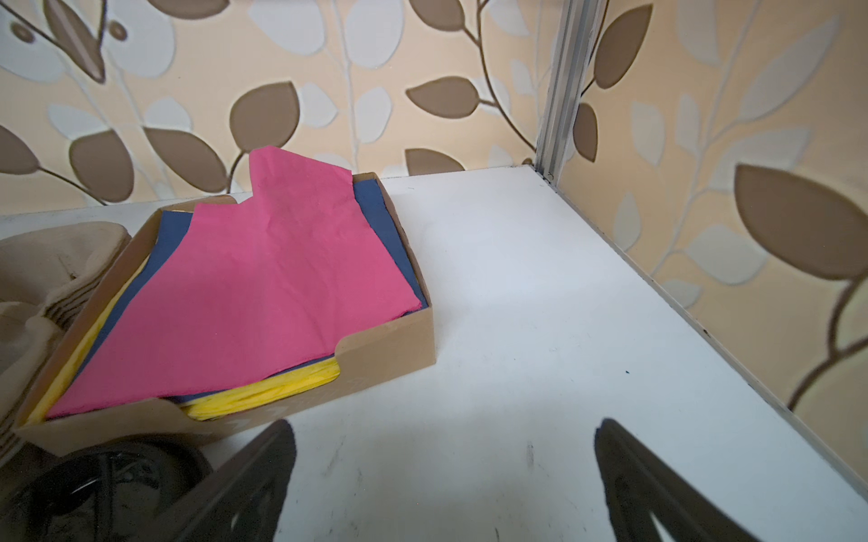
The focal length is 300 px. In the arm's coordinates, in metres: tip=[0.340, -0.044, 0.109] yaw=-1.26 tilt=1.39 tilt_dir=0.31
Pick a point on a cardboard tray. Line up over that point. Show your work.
Cardboard tray: pixel (387, 351)
Where the gripper would land: (445, 539)
Offset right in the image: about -0.038 m
Offset up in the image: about 0.082 m
Image right, in the arm's axes = (cos(yaw), sin(yaw)) = (cos(-1.26), sin(-1.26)) = (0.306, -0.952)
Image up, in the arm's axes = (-sin(yaw), cos(yaw)) = (0.952, 0.306)
Move = offset right * image right + offset up * image up = -0.038 * (0.306, -0.952) + 0.082 * (0.952, 0.306) = (0.066, 0.061) m
Goal = tip + move = (0.340, -0.044) + (0.066, 0.061) = (0.406, 0.017) m
Length of the move = sqrt(0.066^2 + 0.061^2) = 0.090 m
Already lined up (within 0.02 m)? 0.090 >= 0.02, so no
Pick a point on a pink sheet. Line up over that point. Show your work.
Pink sheet: pixel (281, 275)
Where the gripper would land: (445, 539)
Offset right in the image: about -0.109 m
Offset up in the image: about 0.115 m
Image right, in the arm's axes = (cos(yaw), sin(yaw)) = (cos(-1.26), sin(-1.26)) = (0.306, -0.952)
Image up, in the arm's axes = (-sin(yaw), cos(yaw)) = (0.952, 0.306)
Move = offset right * image right + offset up * image up = -0.109 * (0.306, -0.952) + 0.115 * (0.952, 0.306) = (0.076, 0.139) m
Goal = tip + move = (0.340, -0.044) + (0.076, 0.139) = (0.416, 0.095) m
Length of the move = sqrt(0.076^2 + 0.139^2) = 0.158 m
Already lined up (within 0.02 m)? 0.158 >= 0.02, so no
